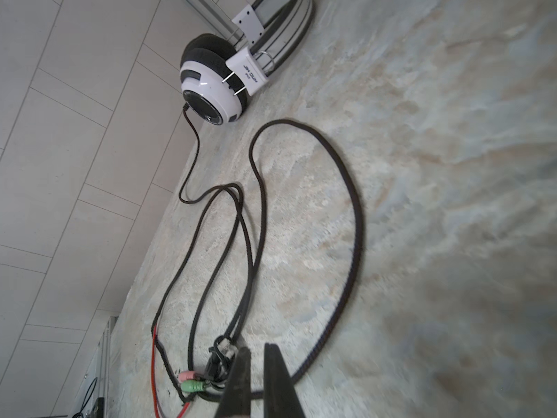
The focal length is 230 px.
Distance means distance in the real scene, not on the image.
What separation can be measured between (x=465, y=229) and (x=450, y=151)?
0.041 metres

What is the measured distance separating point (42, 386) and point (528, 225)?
2.945 ft

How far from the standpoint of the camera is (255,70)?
29.4cm

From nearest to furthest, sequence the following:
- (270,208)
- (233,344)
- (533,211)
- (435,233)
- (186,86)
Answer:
(533,211)
(435,233)
(233,344)
(270,208)
(186,86)

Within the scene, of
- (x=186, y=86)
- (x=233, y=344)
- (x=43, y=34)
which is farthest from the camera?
(x=43, y=34)

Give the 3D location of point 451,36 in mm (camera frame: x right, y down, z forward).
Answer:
(102, -96, 159)

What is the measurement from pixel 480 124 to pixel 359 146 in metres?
0.064

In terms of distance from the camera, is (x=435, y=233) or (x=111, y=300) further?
(x=111, y=300)

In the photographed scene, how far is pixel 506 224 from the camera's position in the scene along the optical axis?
10.5cm

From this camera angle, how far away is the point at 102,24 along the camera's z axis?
460 mm

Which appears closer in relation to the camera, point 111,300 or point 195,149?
point 195,149

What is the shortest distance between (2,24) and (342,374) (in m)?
0.693

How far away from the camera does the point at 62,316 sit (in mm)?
506

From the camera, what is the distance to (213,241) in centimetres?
29.2

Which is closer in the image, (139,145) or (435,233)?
(435,233)

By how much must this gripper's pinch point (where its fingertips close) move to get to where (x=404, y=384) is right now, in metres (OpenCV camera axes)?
(0.066, 0.017, 0.016)

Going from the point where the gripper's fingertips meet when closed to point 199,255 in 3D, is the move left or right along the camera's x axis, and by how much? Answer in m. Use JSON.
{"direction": "left", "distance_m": 0.100}

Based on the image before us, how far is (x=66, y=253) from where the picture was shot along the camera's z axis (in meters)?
0.488

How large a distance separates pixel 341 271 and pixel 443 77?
122 millimetres

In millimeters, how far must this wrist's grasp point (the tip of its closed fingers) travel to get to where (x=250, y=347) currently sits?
102

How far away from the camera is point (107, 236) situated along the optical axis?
527 millimetres

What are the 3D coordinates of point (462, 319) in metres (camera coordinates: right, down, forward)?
(0.076, 0.043, 0.102)

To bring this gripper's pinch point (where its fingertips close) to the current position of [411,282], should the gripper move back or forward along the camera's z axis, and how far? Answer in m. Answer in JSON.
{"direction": "forward", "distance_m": 0.030}

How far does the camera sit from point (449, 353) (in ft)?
0.329

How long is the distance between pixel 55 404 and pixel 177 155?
0.687 m

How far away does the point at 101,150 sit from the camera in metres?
0.492

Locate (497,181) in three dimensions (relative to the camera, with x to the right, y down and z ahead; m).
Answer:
(0.095, -0.011, 0.113)
